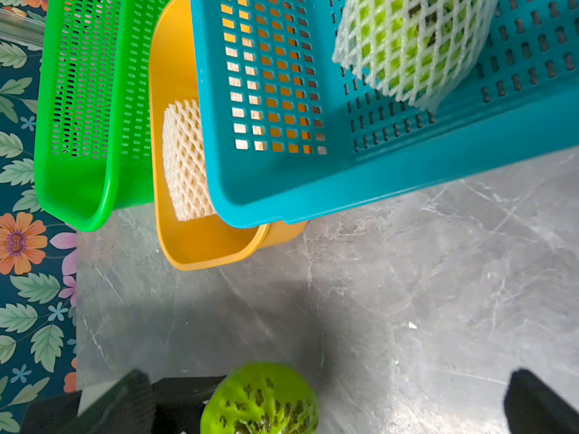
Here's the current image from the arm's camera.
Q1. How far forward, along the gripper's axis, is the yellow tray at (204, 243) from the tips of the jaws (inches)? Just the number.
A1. 9.0

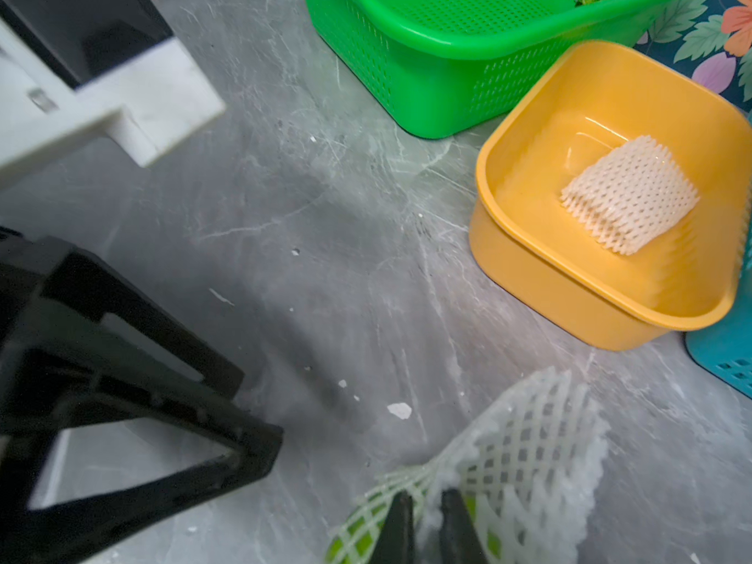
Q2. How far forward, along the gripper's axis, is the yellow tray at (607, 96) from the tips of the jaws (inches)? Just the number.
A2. 12.5

